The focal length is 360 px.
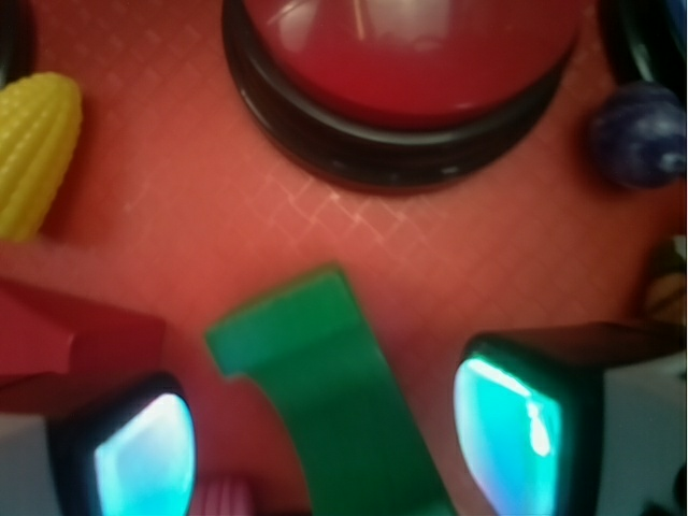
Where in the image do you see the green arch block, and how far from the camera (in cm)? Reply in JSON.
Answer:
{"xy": [324, 388], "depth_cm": 7.0}

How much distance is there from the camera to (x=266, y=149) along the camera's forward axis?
0.094 metres

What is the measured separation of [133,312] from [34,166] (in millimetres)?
44

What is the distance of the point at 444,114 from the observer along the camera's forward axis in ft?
0.213

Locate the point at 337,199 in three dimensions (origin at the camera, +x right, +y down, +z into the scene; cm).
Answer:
(0.3, -1.7, 9.4)

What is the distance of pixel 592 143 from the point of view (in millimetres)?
84

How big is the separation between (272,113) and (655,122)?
0.086m

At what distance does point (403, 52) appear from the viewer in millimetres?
61

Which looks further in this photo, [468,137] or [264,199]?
[264,199]

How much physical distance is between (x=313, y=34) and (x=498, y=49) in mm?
33

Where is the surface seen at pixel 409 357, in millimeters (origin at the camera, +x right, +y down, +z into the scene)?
(22, 25, 95)

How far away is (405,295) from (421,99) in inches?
1.94

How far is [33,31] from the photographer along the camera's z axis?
3.70 inches

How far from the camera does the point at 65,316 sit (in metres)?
0.081

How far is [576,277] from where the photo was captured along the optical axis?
3.68 inches

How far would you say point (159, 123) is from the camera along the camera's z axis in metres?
0.094

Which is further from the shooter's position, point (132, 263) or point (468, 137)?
point (132, 263)

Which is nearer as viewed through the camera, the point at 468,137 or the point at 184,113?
the point at 468,137
